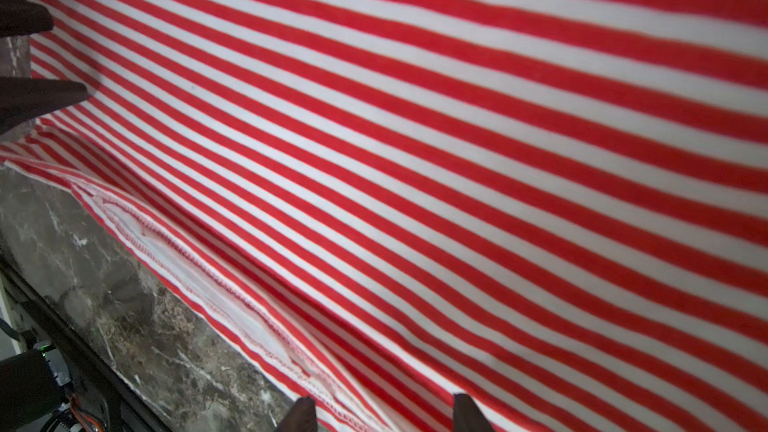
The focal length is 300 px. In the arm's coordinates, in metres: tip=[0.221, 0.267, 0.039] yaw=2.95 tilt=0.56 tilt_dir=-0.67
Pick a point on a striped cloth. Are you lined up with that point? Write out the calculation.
Striped cloth: at (451, 183)
Spot straight below the gripper: (414, 364)
Gap right in the image ≈ 0.012 m
Gap up in the image ≈ 0.065 m
Image right, in the arm's axes = (cos(yaw), sin(yaw)) = (cos(2.95), sin(2.95)) = (-0.982, 0.190)
Image up, in the arm's axes = (-sin(yaw), cos(yaw)) = (-0.190, -0.982)
Move = gap right × image right + gap up × image up = 0.012 × (-0.982, 0.190) + 0.065 × (-0.190, -0.982) = (-0.024, -0.062) m
New position = tip + move = (0.221, 0.267) + (-0.024, -0.062) = (0.197, 0.205) m
Distance to move = √((-0.024)² + (-0.062)²) = 0.066 m
Lined up (within 0.02 m)? 0.066 ≥ 0.02, so no
